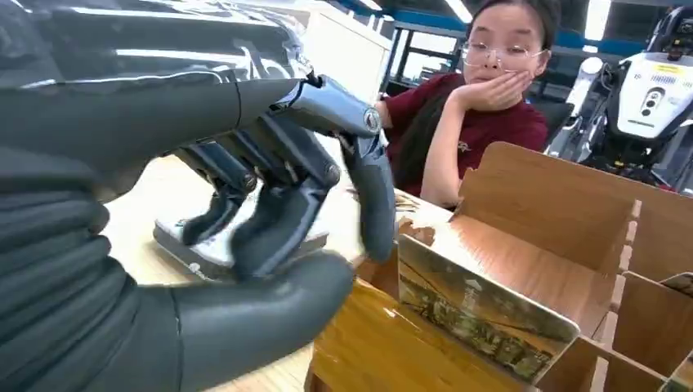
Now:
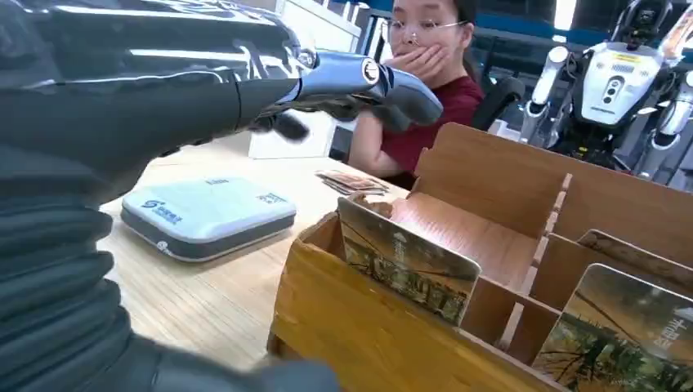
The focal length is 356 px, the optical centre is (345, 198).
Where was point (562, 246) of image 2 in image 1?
[642, 286]
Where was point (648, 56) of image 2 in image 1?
[690, 67]
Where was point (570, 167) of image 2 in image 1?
[638, 193]
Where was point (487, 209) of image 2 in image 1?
[539, 236]
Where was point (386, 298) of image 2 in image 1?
[446, 346]
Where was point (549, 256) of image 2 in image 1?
[626, 297]
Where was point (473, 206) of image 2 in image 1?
[523, 232]
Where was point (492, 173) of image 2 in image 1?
[546, 197]
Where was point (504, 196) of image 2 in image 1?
[559, 222]
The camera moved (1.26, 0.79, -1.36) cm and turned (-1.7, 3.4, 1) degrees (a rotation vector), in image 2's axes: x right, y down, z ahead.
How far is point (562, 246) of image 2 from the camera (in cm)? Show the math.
In image 1: (642, 286)
Lens distortion: small
With the camera's turn undone = (642, 286) rotated by (1.7, -3.4, -1) degrees = (607, 266)
Shift in x = 607 − 562 = 45 px
Pixels from centre = 607 − 345 = 262 px
Depth = (focal length × move right − pixels from centre × move ahead) ÷ shift = (356 × 1.26 − 262 × (-1.36)) ÷ 45 = (448.56 − (-356.32)) ÷ 45 = 804.88 ÷ 45 = 17.9 cm
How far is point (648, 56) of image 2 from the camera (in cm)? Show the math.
In image 1: (690, 67)
Lens distortion: small
With the camera's turn undone = (690, 67) rotated by (1.7, -3.4, -1) degrees = (652, 57)
Shift in x = 652 − 648 = 4 px, too small to triangulate
Depth ≈ 167.4 cm
